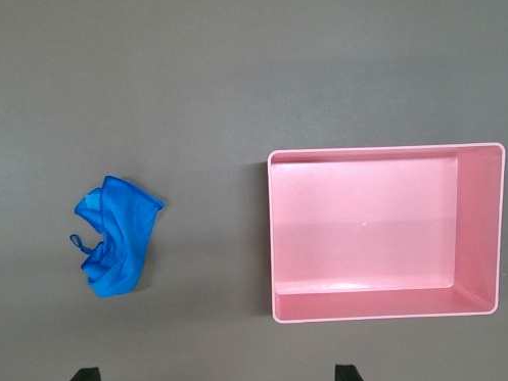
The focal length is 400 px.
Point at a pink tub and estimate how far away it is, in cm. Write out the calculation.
Location: (383, 232)
Edges: (271, 237), (499, 229)
Apparent size = sqrt((499 - 271)**2 + (237 - 229)**2) = 228 px
Actual size ~ 32.8 cm
Distance = focal length * actual size / apparent size = 400 * 32.8 / 228 = 57.5 cm
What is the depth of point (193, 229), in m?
0.645
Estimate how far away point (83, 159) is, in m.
0.630
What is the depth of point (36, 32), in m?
0.602
